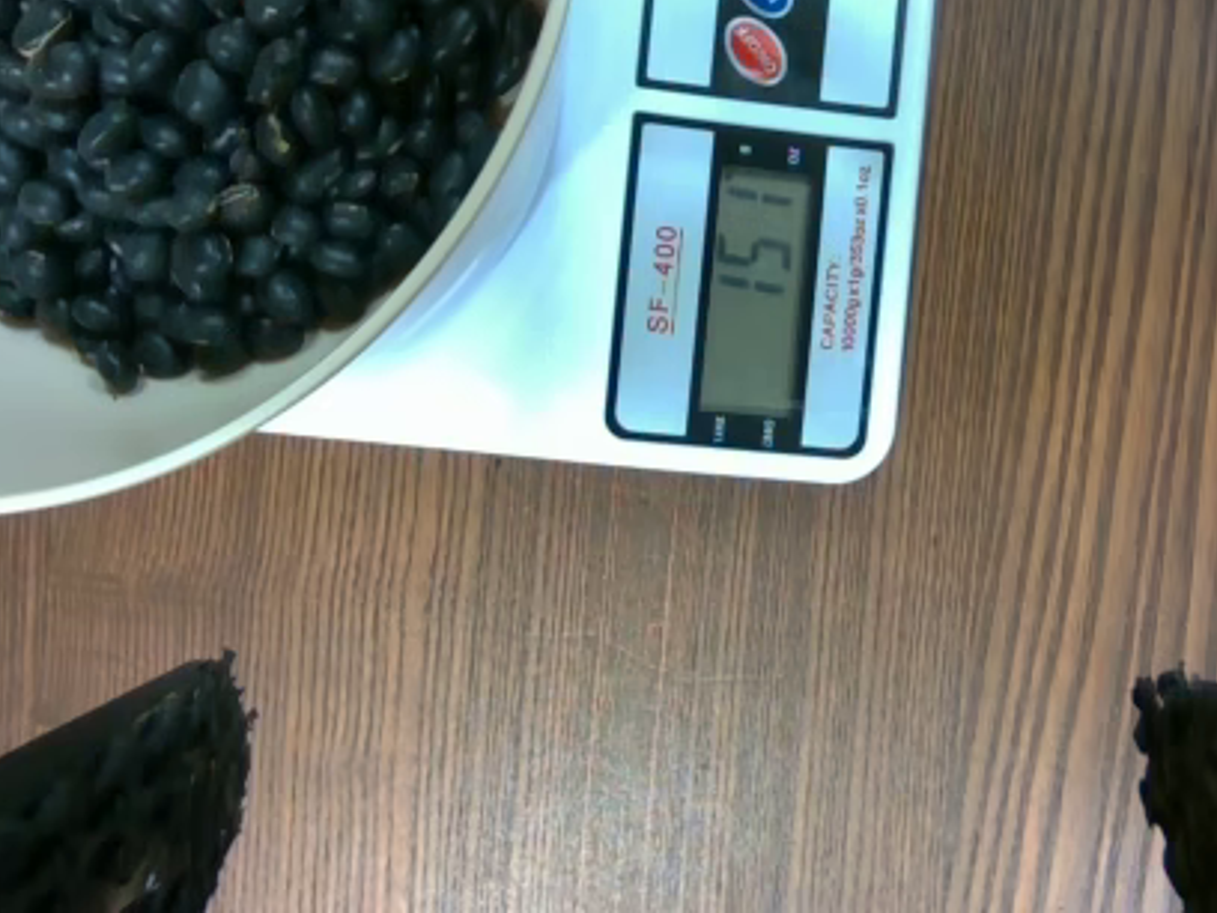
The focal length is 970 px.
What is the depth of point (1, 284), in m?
0.176
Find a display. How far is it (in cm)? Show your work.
Position in the image: (765, 201)
Edge pixels: (749, 412), (766, 171)
Size in pixels = sqrt((766 - 749)**2 + (412 - 171)**2) = 242 px
Real size ~ 5.1 cm
Depth = focal length * real size / size in pixels = 970 * 5.1 / 242 = 20.4 cm
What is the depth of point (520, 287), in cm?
20.0
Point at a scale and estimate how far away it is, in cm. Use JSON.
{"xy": [672, 335], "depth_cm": 20.2}
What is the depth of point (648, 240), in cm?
20.1
